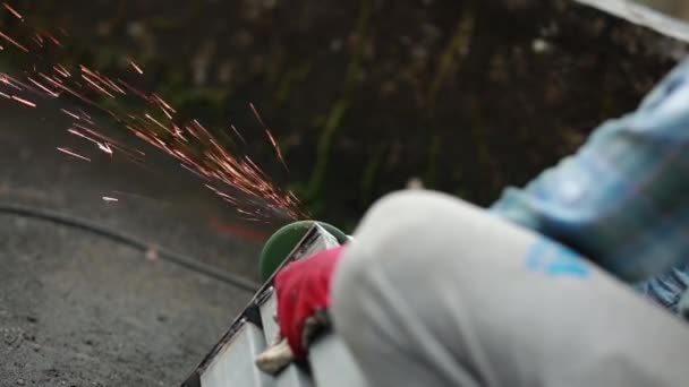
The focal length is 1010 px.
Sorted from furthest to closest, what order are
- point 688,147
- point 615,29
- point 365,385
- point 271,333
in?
1. point 615,29
2. point 271,333
3. point 365,385
4. point 688,147

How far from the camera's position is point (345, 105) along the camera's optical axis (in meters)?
4.33

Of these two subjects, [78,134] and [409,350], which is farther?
[78,134]

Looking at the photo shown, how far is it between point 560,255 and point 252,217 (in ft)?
10.3

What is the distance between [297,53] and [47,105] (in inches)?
45.1

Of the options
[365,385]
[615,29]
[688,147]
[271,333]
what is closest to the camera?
[688,147]

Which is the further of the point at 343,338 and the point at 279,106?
the point at 279,106

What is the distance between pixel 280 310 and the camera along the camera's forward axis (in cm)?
188

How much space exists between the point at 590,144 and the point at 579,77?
2665 millimetres

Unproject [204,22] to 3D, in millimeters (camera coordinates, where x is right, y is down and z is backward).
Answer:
(-621, -762, -4492)

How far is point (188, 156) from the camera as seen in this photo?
430 cm

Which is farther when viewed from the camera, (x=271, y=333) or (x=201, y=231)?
(x=201, y=231)

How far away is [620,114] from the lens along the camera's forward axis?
3973 mm

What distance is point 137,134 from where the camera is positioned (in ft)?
15.0

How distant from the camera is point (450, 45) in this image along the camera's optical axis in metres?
4.19

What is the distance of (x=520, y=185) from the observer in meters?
4.17

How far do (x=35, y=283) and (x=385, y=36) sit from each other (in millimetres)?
1834

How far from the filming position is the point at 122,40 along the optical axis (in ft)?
15.1

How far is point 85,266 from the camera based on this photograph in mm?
3471

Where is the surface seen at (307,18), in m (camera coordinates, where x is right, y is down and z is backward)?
(-0.16, -0.75, -4.35)

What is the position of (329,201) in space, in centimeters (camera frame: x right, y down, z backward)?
(-7, 4, -440)

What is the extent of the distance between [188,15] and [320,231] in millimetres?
2547

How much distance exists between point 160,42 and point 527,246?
347cm
